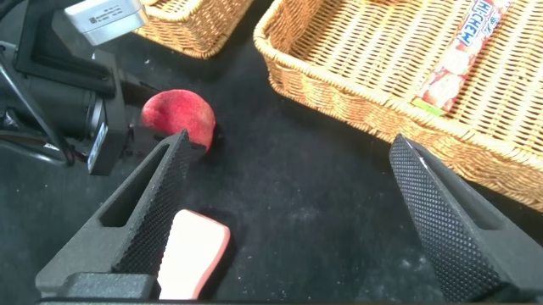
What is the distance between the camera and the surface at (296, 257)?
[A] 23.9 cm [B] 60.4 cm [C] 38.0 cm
[A] 23.9 cm
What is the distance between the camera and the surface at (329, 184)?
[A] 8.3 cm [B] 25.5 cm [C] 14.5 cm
[B] 25.5 cm
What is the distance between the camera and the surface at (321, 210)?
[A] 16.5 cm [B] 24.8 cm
[B] 24.8 cm
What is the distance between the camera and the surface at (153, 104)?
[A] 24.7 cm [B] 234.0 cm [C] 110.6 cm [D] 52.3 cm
[A] 24.7 cm
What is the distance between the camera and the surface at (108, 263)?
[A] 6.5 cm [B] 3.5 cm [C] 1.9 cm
[A] 6.5 cm
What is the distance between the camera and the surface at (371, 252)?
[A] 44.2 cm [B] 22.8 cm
[B] 22.8 cm
